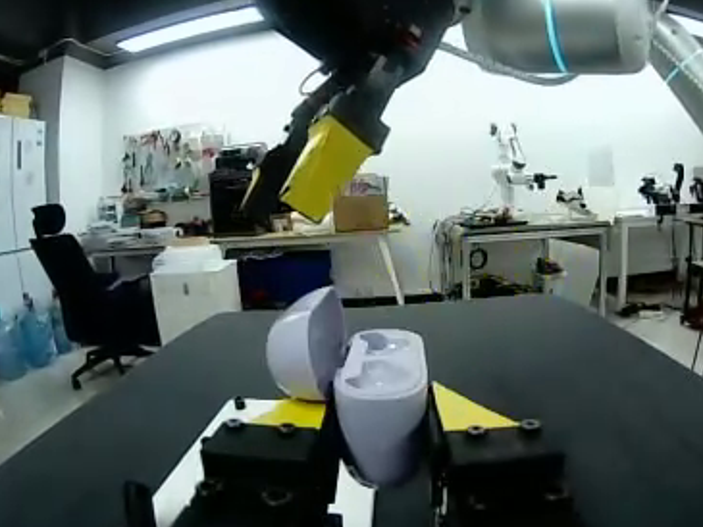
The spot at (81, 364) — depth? 2.35 m
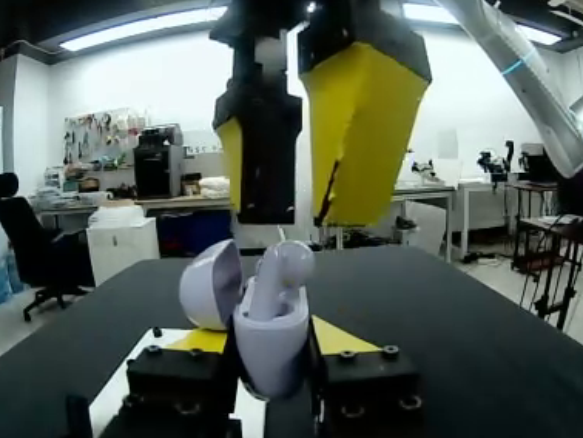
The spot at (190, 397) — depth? 0.07 m
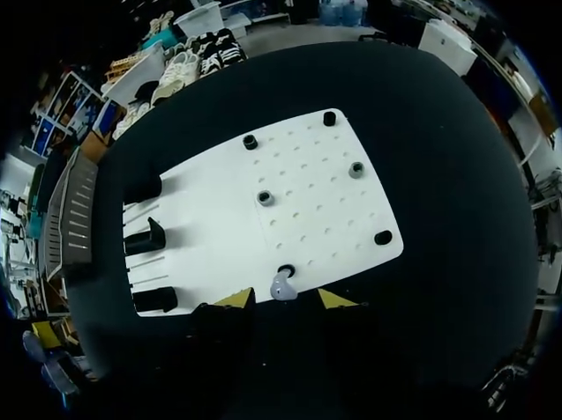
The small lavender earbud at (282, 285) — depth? 0.11 m
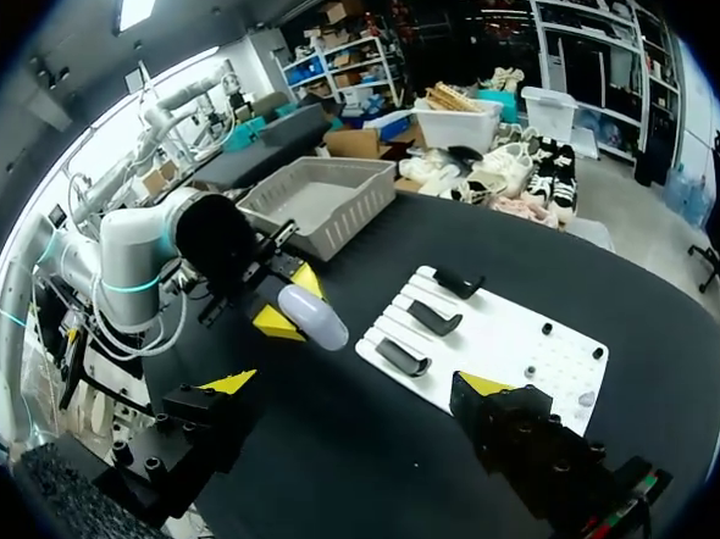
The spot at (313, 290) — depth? 0.19 m
